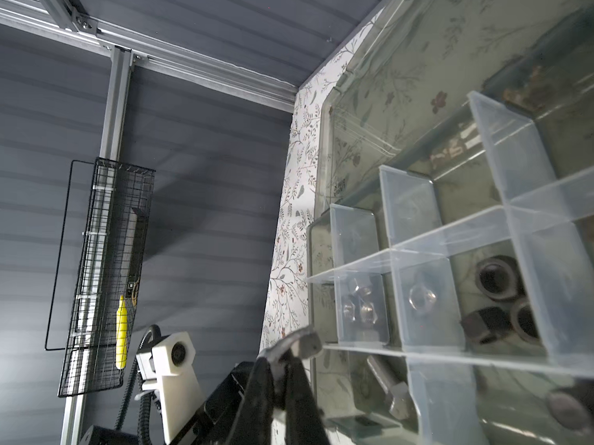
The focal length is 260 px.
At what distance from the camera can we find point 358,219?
0.281 m

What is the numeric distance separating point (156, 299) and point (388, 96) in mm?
598

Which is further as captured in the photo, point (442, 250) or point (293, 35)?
point (293, 35)

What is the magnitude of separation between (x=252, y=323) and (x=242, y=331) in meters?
0.029

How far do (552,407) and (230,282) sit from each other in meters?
0.609

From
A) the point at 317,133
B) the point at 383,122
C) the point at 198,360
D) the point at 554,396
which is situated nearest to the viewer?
the point at 554,396

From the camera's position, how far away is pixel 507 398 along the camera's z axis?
16.5 centimetres

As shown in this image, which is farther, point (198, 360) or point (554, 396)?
point (198, 360)

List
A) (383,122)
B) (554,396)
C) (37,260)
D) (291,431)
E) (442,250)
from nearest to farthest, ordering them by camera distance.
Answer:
(291,431), (554,396), (442,250), (383,122), (37,260)

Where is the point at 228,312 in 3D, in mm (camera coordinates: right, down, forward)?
(-174, 210, 657)

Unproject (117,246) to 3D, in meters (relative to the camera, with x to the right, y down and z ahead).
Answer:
(-0.387, 0.048, 0.548)

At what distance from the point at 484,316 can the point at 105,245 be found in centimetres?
63.1

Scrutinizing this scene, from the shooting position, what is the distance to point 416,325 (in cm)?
17.5

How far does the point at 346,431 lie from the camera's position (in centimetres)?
22.5

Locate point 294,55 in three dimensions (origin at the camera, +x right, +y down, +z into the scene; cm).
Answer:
(-0.6, -31.2, 53.1)

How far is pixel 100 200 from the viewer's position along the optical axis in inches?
20.43

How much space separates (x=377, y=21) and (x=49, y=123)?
619mm

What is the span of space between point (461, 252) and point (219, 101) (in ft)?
1.951

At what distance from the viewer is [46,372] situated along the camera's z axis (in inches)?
20.50

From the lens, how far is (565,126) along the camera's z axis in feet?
0.511

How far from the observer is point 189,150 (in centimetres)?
60.2

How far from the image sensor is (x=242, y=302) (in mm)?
669

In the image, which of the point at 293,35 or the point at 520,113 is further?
the point at 293,35
